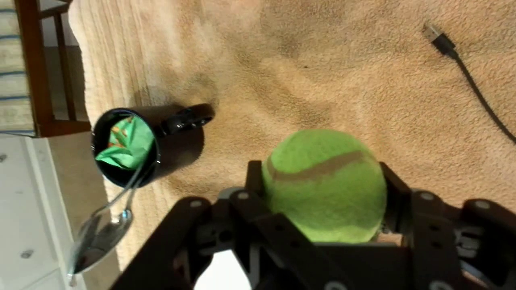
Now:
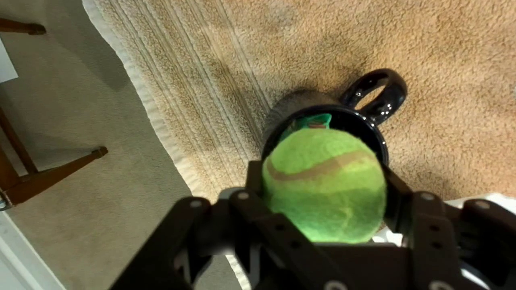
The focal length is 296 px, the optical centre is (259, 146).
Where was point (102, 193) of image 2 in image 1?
hidden
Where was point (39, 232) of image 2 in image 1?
[66, 169]
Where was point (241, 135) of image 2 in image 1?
hidden
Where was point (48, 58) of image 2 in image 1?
hidden
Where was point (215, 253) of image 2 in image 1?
on the gripper
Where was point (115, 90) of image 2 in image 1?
hidden
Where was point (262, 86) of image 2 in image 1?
[153, 95]
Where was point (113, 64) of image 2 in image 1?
hidden
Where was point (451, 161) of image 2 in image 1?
hidden
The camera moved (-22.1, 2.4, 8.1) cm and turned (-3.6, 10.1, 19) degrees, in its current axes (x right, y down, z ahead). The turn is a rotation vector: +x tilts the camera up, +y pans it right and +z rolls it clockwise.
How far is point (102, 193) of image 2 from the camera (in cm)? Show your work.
In image 1: hidden, so can't triangulate
Estimated depth: about 117.8 cm
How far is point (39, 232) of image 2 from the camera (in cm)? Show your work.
In image 1: (66, 169)
Lens distortion: small
Corrected for the turn = (66, 169) rotated by (3.6, -10.1, -19) degrees = (3, 232)
Disparity in x = 3 - 39 = -36 px
Pixels from centre = 3 - 259 = -256 px
Depth = (focal length * move right - pixels from centre * move ahead) / disparity = (296 * (-22.1) - (-256) * 8.1) / (-36) = (-6541.6 - (-2073.6)) / (-36) = -4468 / (-36) = 124.1 cm
